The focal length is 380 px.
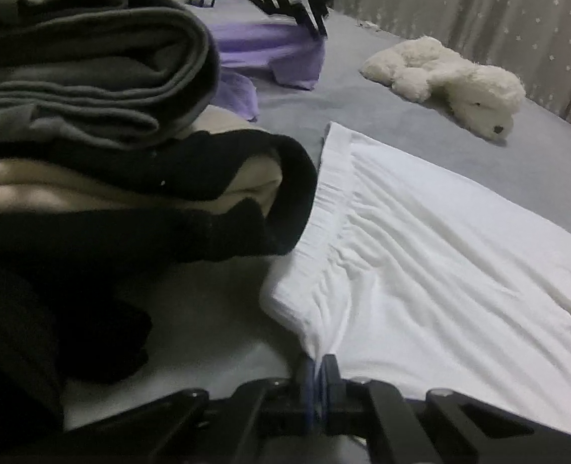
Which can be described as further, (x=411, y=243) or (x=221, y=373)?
(x=411, y=243)

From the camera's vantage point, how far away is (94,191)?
112 millimetres

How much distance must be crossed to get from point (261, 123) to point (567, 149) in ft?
2.573

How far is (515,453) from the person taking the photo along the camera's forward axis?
54 millimetres

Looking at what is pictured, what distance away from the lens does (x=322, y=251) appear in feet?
0.681

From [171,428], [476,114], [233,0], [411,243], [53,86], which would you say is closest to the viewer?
[171,428]

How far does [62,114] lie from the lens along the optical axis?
0.101m

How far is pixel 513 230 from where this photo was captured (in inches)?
11.43

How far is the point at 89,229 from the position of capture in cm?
10.5

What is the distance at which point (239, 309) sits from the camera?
0.175 m

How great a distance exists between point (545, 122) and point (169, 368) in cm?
117.1

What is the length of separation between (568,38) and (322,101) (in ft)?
7.220

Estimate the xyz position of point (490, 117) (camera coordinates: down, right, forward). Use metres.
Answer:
(-0.183, 0.306, 0.496)

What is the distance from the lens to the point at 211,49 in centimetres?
13.5

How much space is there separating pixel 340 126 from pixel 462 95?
0.279 metres

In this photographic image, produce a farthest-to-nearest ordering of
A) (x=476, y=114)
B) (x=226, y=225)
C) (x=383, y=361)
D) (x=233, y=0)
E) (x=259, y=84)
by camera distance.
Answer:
1. (x=233, y=0)
2. (x=476, y=114)
3. (x=259, y=84)
4. (x=383, y=361)
5. (x=226, y=225)

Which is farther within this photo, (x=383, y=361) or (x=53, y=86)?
(x=383, y=361)

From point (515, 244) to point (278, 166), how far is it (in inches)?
8.74

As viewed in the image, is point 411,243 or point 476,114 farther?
point 476,114

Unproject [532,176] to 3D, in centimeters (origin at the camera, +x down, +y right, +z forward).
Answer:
(-8.9, 34.2, 44.5)

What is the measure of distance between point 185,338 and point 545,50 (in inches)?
96.68

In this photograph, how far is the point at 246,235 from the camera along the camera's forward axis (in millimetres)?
143

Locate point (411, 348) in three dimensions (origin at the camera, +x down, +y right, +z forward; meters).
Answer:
(0.057, 0.063, 0.175)
